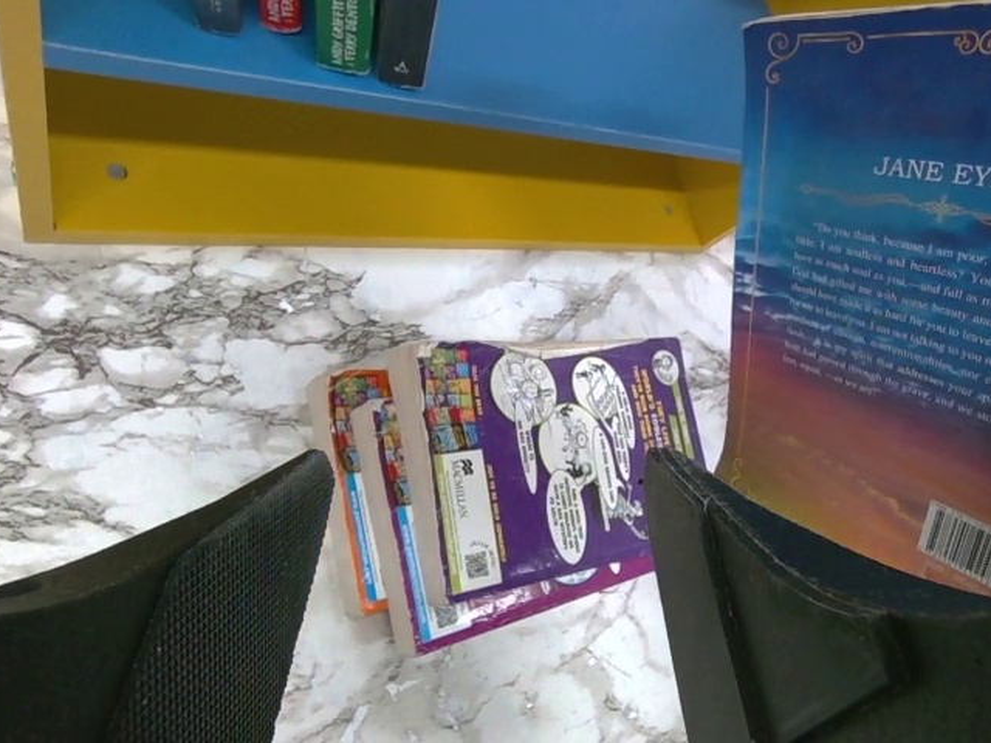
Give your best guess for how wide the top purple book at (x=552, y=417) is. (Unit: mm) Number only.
124
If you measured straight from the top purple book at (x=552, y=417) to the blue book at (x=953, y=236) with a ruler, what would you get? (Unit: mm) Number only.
213
